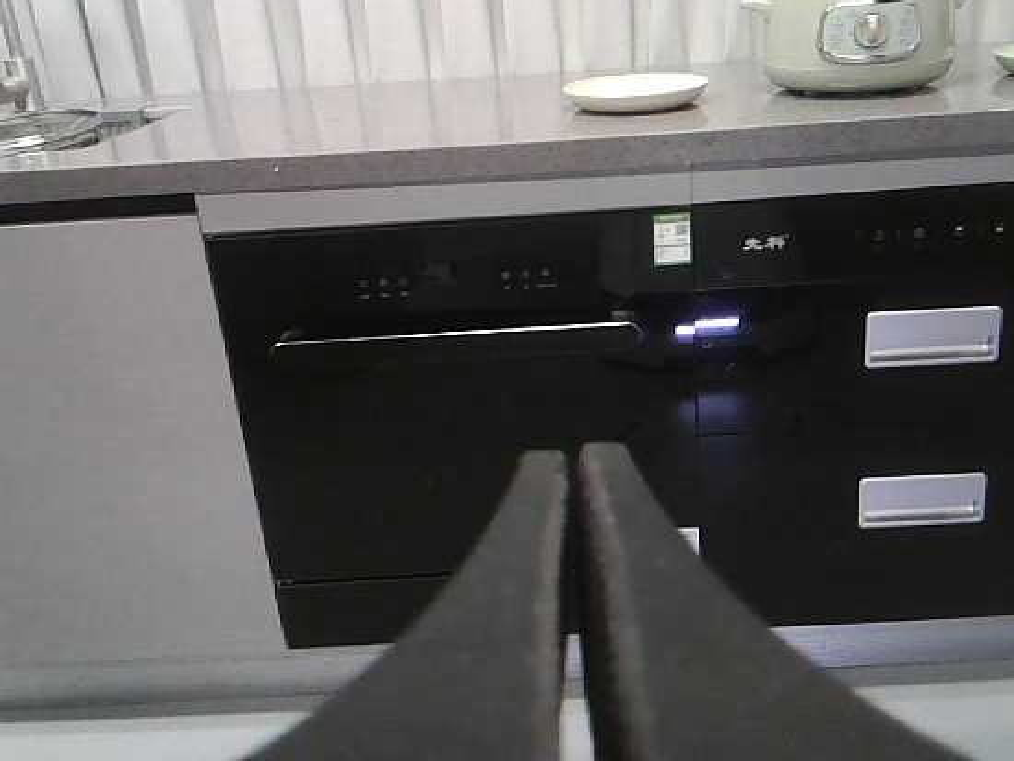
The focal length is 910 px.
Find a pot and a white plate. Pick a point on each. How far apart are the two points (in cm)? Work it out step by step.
Pot: at (878, 37), depth: about 109.9 cm
White plate: at (596, 96), depth: about 116.6 cm
Offset across the image: about 34.0 cm
Depth offset = 116.6 - 109.9 = 6.7 cm
Straight-line distance = sqrt(offset across the image^2 + depth offset^2) = sqrt(34.0^2 + 6.7^2) = 34.7 cm
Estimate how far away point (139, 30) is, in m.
1.637
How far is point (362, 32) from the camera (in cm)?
165.2
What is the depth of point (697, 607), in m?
0.070
